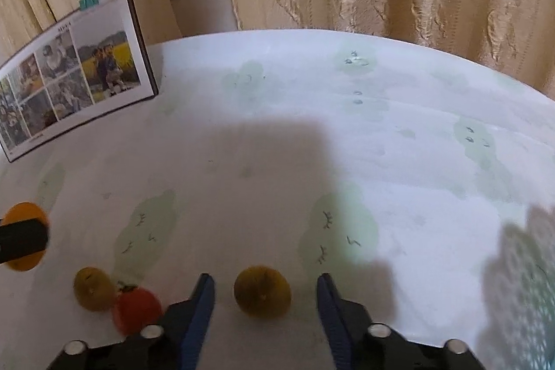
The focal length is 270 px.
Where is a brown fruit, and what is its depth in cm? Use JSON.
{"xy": [262, 288], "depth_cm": 11.5}
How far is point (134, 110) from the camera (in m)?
0.26
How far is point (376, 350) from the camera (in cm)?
6.9
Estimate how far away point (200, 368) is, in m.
0.12
